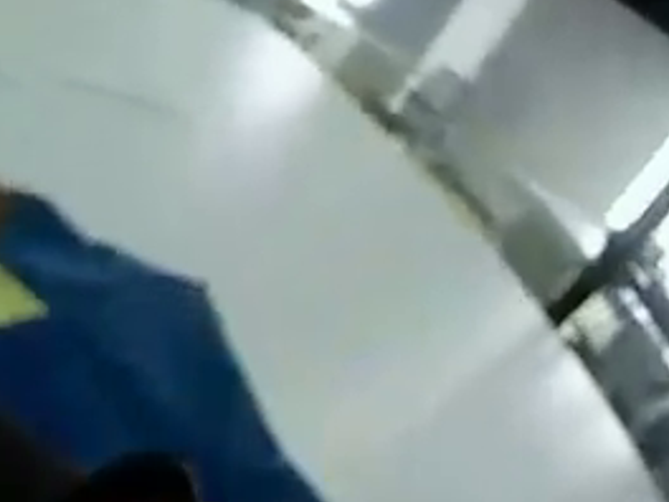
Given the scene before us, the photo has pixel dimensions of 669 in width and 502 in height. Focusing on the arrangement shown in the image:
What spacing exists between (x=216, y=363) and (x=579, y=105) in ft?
15.397

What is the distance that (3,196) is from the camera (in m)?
0.203

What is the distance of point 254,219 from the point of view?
0.349 meters

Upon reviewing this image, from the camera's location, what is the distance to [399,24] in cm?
425.2

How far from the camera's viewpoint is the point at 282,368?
254 mm

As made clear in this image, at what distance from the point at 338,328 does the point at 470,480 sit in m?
0.120

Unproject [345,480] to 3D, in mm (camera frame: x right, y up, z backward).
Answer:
(9, -99, -224)

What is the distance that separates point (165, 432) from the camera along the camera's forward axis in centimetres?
17.7

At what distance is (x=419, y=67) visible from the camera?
4107 mm

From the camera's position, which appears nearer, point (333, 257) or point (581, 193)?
point (333, 257)

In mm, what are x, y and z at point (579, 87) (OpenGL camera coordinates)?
(2181, 1374, -4169)

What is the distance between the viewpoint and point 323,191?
1.527 ft

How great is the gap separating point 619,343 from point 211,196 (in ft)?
7.461

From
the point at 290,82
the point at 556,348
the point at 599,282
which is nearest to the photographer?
the point at 556,348

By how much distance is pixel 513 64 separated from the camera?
4.478m

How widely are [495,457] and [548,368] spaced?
227 mm

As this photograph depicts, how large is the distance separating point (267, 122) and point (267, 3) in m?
1.764

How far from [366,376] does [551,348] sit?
0.368 m

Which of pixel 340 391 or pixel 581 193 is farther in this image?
pixel 581 193

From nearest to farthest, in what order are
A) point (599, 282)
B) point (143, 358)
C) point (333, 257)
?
point (143, 358)
point (333, 257)
point (599, 282)

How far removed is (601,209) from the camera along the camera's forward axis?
4.011 meters

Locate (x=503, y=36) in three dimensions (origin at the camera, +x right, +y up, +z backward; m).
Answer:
(1.580, 1.840, -4.351)

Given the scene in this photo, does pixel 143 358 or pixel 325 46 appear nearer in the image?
pixel 143 358
